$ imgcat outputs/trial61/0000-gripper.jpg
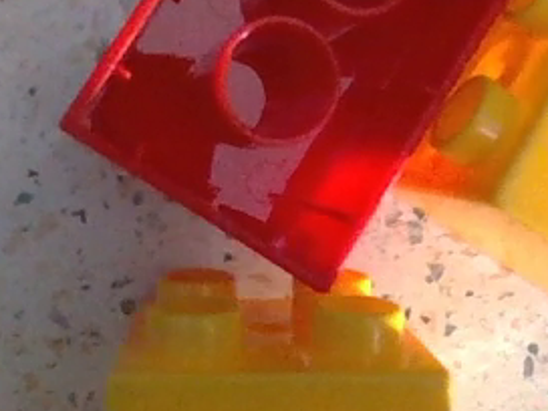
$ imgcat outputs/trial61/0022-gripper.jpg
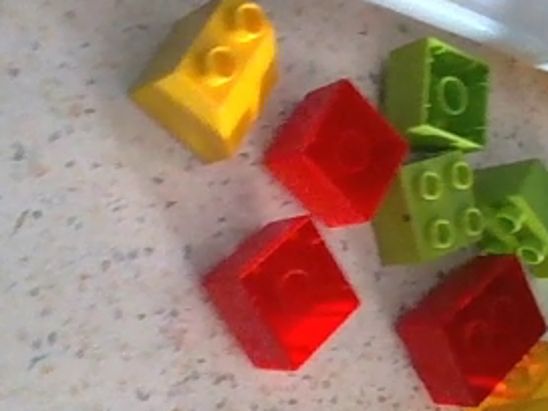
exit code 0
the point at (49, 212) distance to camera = 20.1 cm
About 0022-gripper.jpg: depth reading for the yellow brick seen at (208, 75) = 19.8 cm
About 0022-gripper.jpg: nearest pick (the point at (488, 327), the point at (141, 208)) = The point at (141, 208)
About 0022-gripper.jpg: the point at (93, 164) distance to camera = 20.9 cm
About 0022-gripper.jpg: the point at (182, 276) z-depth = 22.1 cm
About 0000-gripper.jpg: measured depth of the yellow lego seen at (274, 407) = 7.3 cm
